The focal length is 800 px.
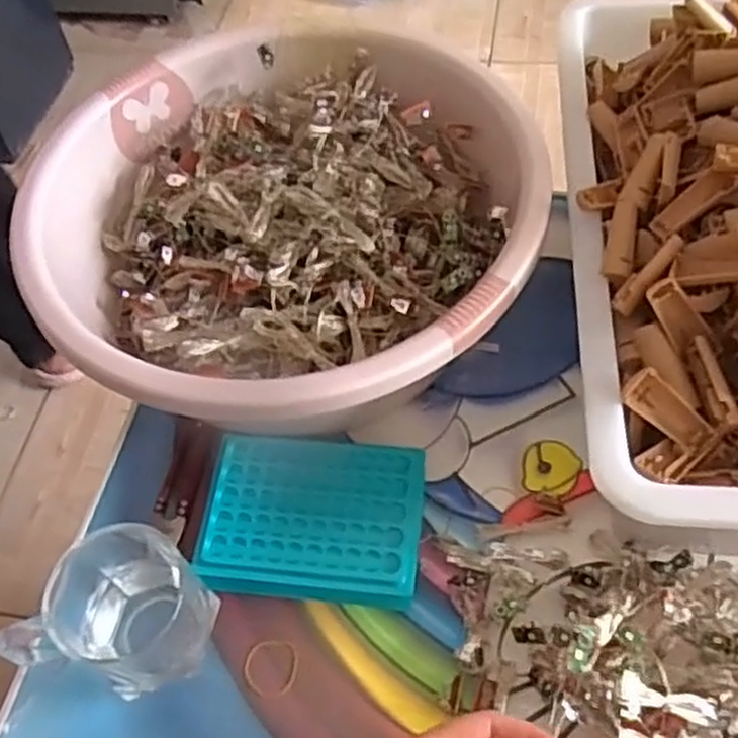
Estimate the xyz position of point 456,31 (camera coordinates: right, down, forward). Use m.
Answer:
(0.181, -0.699, 1.653)

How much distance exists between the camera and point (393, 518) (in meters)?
0.47

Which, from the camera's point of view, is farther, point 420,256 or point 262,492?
point 420,256

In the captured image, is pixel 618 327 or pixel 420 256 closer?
pixel 618 327

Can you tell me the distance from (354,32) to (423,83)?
0.07 metres

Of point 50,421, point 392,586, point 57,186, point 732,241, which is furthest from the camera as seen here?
point 50,421

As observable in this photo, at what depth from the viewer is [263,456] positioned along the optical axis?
0.50 metres

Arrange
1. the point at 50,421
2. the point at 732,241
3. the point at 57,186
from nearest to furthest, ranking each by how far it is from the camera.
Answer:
1. the point at 732,241
2. the point at 57,186
3. the point at 50,421

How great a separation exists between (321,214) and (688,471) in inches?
10.88

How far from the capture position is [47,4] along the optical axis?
1797 millimetres

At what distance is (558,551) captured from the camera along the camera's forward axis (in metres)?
0.48

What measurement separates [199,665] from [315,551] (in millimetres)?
92

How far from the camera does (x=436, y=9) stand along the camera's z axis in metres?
1.69

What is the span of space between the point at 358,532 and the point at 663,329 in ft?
0.67

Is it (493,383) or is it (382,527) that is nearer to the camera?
(382,527)

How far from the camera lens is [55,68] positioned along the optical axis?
162.6cm

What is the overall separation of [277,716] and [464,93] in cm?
42.2

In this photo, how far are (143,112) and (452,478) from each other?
350 mm

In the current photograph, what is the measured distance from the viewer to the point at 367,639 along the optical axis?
469 millimetres

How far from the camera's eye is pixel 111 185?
0.58 m

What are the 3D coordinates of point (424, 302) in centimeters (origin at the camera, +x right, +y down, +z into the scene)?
(3.5, -4.2, 50.0)

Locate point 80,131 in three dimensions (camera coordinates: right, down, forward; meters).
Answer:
(-0.197, -0.162, 0.541)

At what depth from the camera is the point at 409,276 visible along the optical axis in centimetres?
52.3
